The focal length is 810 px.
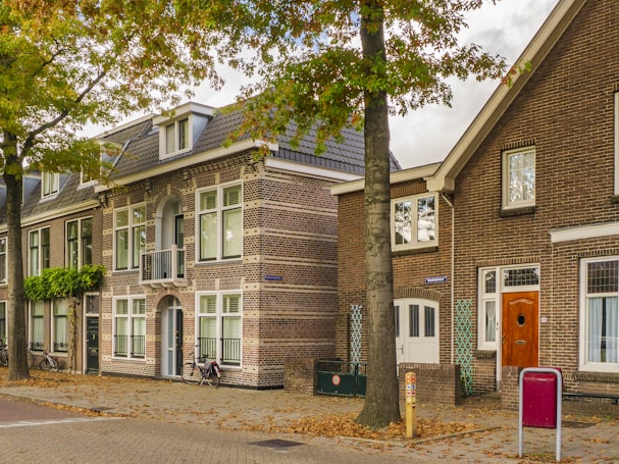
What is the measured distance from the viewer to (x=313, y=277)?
2471 centimetres

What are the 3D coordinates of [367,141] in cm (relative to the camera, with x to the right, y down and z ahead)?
(102, -160, 1429)

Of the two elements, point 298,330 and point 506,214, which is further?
point 298,330

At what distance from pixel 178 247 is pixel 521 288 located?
12.2m

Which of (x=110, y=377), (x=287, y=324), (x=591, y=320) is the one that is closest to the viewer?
(x=591, y=320)

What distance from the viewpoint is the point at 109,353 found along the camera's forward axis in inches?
1153

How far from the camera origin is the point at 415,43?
1510 centimetres

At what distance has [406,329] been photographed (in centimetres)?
2142

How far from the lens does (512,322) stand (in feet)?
61.2

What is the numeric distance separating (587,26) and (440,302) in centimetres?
732

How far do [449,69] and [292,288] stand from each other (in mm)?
10938

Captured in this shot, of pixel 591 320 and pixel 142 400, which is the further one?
pixel 142 400

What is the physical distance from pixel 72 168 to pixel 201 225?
4.42m

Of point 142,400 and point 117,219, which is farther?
point 117,219

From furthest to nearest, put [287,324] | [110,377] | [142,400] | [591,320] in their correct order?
[110,377], [287,324], [142,400], [591,320]

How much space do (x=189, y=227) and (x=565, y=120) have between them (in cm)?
1260

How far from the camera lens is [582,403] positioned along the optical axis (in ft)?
52.3

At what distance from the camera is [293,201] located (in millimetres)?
24066

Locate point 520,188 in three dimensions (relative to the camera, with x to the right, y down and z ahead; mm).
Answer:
(4798, -1007, 18690)

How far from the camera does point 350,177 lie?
2571 cm

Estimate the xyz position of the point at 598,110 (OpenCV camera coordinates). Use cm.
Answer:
(592, -250, 1687)

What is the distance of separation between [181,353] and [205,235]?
4036 mm

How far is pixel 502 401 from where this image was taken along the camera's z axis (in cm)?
1631
